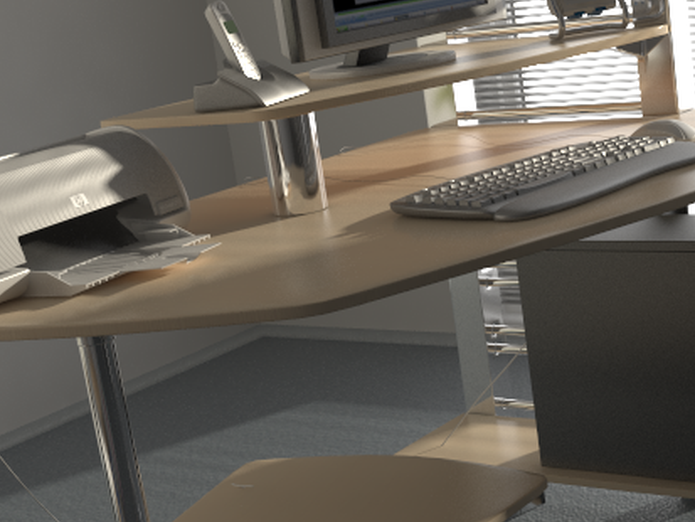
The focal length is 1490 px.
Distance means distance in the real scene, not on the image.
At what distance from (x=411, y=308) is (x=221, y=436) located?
0.81 meters

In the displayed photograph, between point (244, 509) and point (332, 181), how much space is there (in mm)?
541

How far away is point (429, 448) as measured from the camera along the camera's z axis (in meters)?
2.87

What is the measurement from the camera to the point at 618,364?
8.30ft

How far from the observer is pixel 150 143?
2.10 meters

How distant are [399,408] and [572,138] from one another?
50.6 inches

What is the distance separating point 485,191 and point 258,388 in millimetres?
2104

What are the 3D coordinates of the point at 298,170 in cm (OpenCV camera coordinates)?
(-7, -13, 212)

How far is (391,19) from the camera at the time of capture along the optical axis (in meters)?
2.37

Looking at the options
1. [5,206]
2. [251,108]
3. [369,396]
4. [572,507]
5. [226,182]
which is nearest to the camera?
[5,206]

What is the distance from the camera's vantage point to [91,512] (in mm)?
3220

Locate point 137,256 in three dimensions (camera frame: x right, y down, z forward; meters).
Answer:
(-0.27, 0.00, 1.95)

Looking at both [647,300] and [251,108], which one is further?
[647,300]

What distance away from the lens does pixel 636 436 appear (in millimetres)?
2543

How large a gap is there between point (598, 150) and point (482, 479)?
1.74 ft

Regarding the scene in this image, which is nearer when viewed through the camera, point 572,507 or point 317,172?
point 317,172

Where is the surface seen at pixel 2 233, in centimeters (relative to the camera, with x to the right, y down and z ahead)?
(-41, -3, 180)

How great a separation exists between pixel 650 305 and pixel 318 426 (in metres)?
1.28

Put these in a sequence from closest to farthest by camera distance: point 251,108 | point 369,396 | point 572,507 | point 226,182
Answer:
point 251,108
point 572,507
point 369,396
point 226,182

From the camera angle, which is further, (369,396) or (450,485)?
(369,396)

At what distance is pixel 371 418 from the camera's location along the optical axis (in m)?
3.57

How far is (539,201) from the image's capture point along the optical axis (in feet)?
6.18

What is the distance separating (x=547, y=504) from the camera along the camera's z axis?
2.87m
